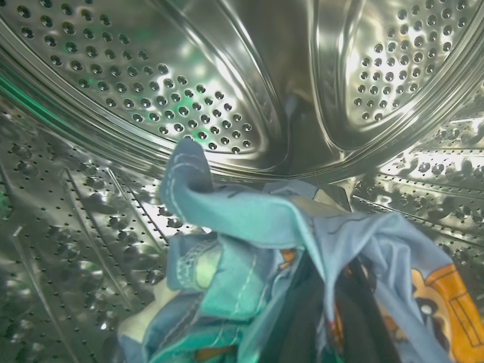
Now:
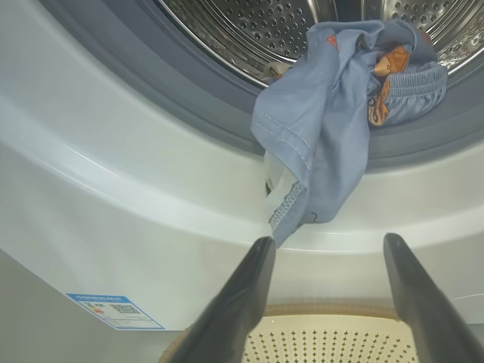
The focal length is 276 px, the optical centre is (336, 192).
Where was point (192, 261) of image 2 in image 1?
out of view
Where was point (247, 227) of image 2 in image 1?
out of view
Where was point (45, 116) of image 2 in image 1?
out of view
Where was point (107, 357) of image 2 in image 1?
out of view
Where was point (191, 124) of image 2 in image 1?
out of view
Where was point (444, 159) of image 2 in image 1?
out of view
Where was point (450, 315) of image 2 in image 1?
on the gripper
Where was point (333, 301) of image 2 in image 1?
out of view
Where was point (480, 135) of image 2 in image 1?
out of view
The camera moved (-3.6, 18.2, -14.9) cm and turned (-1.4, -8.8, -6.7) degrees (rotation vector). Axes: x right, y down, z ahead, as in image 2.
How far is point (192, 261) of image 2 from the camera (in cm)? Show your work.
Match in image 1: out of view, so can't triangulate
Estimated depth ≈ 25.9 cm
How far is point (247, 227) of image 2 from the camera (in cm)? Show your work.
Match in image 1: out of view, so can't triangulate
Estimated depth ≈ 24.2 cm
